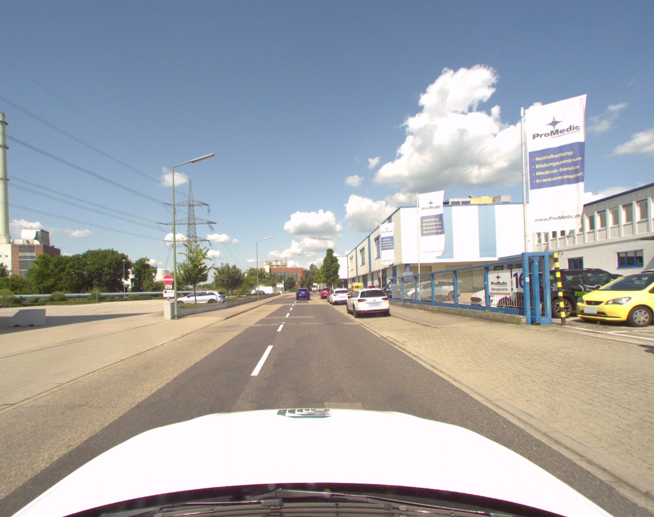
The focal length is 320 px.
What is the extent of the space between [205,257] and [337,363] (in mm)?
22043

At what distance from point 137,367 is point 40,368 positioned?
2475 millimetres

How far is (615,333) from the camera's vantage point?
8300mm

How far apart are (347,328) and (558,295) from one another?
7257mm

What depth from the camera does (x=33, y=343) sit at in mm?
9383

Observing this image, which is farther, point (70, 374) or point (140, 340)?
point (140, 340)

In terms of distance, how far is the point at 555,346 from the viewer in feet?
23.1

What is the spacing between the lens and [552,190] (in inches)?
443

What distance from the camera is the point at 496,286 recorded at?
1207 cm

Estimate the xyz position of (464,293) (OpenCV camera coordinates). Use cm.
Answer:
(579, 152, 1435)

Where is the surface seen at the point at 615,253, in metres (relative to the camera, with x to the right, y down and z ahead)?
(23.06, -0.22, 28.44)

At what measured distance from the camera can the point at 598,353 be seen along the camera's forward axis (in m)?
6.33

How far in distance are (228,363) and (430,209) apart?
17.6m

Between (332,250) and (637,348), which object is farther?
(332,250)

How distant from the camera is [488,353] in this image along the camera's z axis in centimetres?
703

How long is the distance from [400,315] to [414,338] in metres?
6.64

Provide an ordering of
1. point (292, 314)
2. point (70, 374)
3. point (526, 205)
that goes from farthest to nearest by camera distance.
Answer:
1. point (292, 314)
2. point (526, 205)
3. point (70, 374)

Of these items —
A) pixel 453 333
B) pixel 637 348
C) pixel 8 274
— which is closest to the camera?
pixel 637 348

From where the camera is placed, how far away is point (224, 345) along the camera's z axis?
8.60m

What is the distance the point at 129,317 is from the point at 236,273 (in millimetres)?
18428

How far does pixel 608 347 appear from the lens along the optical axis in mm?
6691

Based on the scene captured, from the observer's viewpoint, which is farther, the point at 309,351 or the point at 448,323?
the point at 448,323

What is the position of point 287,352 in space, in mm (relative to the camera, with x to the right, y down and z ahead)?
(-967, 2195, 7405)
